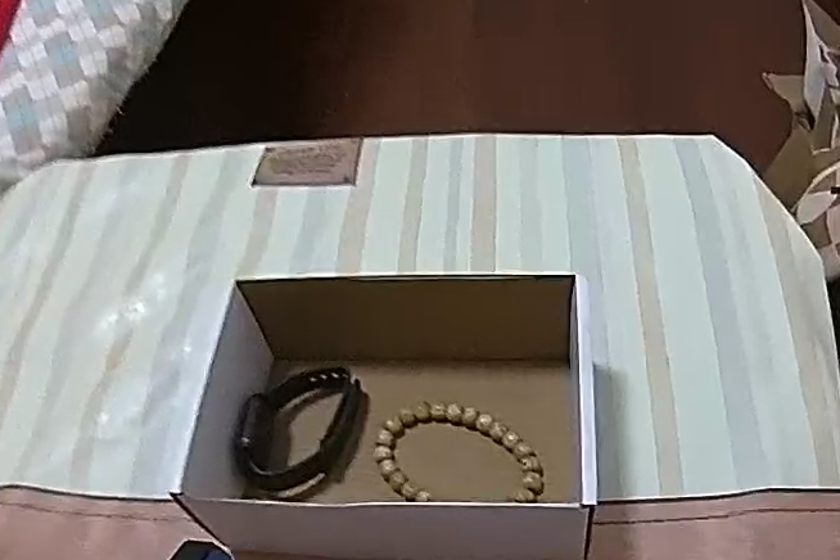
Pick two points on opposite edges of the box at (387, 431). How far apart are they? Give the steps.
Actual size ~ 13.5 cm
Edges: (386, 277), (388, 558)
Size in the image = sqrt((388 - 386)**2 + (558 - 277)**2) = 281 px
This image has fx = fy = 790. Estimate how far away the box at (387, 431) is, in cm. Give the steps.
Depth = focal length * actual size / size in the image = 790 * 13.5 / 281 = 38.0 cm
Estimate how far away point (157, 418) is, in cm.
40.9
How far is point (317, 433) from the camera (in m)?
0.402
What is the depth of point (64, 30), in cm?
63.8
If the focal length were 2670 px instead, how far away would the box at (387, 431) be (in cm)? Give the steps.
Depth = focal length * actual size / size in the image = 2670 * 13.5 / 281 = 128.3 cm
